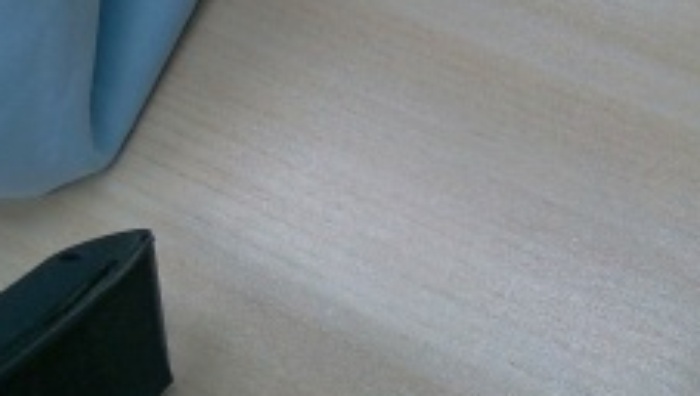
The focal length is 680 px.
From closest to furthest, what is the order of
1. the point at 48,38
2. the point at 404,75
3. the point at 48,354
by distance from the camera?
1. the point at 48,354
2. the point at 48,38
3. the point at 404,75

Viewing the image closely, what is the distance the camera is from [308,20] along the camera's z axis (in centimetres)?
12.4

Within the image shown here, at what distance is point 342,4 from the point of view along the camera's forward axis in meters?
0.124

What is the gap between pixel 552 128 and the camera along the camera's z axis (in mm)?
111

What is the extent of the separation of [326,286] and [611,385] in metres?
0.045

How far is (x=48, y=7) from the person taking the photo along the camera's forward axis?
0.093 m

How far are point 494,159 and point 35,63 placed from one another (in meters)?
0.068

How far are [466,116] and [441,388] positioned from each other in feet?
0.149

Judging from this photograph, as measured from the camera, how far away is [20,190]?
105 mm

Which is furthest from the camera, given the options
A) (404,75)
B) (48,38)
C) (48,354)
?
(404,75)

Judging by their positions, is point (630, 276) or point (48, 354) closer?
point (48, 354)

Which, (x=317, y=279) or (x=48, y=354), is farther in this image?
(x=317, y=279)

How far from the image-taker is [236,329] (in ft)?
0.342

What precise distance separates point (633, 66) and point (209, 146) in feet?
0.244

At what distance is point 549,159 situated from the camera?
109mm

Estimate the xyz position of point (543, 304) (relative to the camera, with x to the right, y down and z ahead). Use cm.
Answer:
(3.0, 1.6, 10.1)

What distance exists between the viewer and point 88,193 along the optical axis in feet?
0.378

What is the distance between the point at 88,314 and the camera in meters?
0.071

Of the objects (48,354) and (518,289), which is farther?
(518,289)

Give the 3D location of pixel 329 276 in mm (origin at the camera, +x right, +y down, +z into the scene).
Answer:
(-3, 12, 106)

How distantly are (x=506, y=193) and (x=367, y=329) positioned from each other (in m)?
0.031

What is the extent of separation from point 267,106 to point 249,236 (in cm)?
2.3

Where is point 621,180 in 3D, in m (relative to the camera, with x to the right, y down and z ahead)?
(0.045, -0.003, 0.107)
